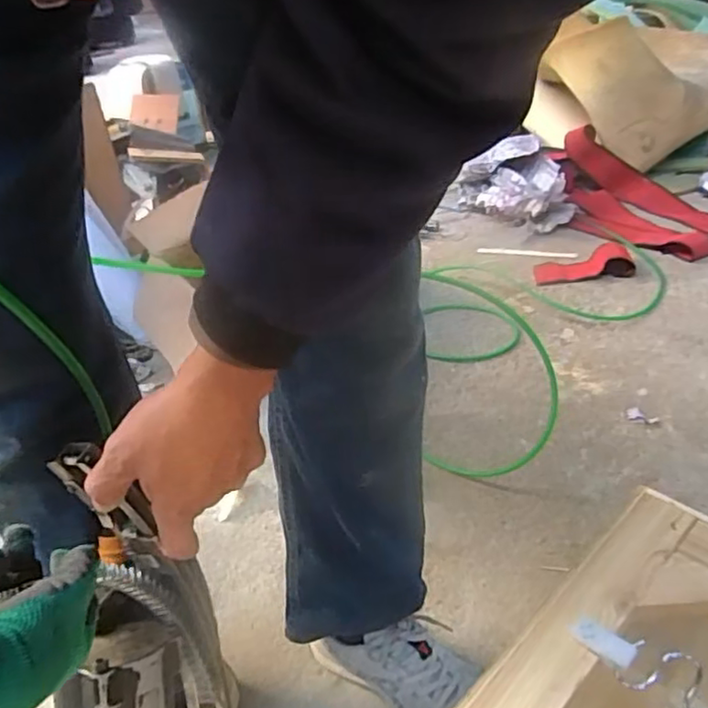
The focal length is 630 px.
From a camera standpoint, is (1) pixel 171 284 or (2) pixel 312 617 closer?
(2) pixel 312 617

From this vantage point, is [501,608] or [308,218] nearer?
[308,218]

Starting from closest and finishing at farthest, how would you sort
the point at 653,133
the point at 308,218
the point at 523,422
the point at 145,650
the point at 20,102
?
the point at 308,218 → the point at 20,102 → the point at 145,650 → the point at 523,422 → the point at 653,133

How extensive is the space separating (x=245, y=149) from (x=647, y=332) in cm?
113.8

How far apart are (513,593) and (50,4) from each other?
31.14 inches

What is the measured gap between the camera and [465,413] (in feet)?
3.710

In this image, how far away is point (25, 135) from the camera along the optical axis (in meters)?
0.420

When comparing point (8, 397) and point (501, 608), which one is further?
point (501, 608)

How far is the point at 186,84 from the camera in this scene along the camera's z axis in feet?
8.069

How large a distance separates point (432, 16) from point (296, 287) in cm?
14.2

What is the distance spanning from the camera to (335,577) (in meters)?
0.605

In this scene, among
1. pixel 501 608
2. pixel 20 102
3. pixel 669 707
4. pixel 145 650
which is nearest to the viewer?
pixel 20 102

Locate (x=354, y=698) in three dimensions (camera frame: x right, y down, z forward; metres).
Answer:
(0.000, 0.395, 0.710)

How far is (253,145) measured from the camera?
335mm

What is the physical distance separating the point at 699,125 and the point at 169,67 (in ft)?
6.097

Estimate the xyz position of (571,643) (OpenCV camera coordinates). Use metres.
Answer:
(0.163, 0.217, 0.463)

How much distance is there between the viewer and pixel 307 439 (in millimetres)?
538

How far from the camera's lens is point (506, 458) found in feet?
3.318

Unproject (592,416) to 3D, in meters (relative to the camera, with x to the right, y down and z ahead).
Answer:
(0.408, 0.107, 1.071)

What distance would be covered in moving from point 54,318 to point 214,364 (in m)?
0.147

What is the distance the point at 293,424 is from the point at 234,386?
17.0 cm

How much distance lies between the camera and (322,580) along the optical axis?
24.28 inches

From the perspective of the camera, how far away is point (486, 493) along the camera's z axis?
0.953m
